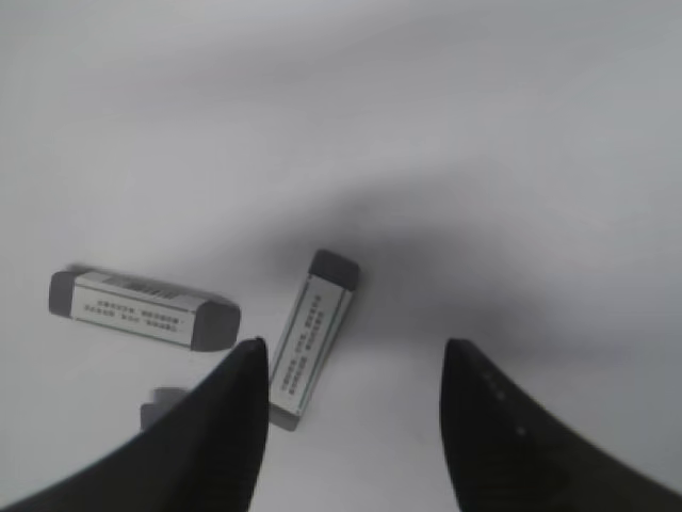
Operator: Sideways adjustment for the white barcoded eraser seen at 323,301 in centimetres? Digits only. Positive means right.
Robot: -0.9
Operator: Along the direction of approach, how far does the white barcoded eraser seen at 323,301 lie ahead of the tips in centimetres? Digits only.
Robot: 4.7
